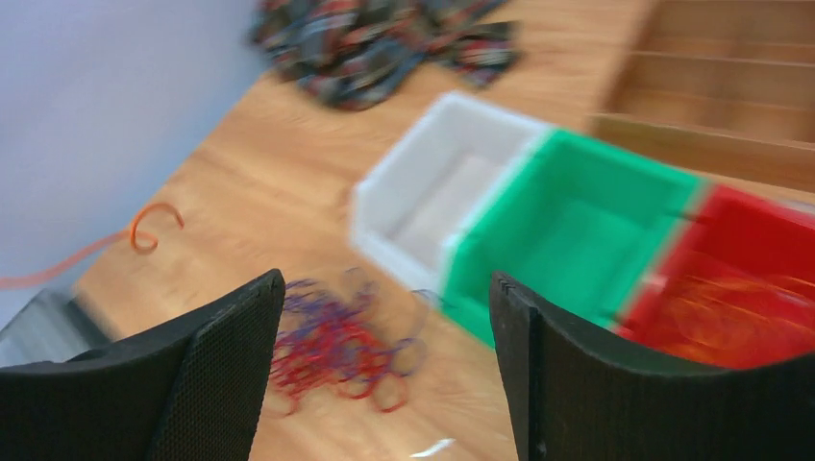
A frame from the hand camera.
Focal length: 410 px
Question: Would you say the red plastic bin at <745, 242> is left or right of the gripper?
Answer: right

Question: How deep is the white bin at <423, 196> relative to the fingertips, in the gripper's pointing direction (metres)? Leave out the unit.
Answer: 0.237

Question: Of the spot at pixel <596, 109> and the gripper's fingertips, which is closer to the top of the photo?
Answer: the spot at pixel <596, 109>

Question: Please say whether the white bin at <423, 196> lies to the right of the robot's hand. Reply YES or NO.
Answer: YES

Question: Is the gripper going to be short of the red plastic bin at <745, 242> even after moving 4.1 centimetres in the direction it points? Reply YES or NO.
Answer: YES

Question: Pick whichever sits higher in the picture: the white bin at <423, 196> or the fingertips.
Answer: the white bin at <423, 196>

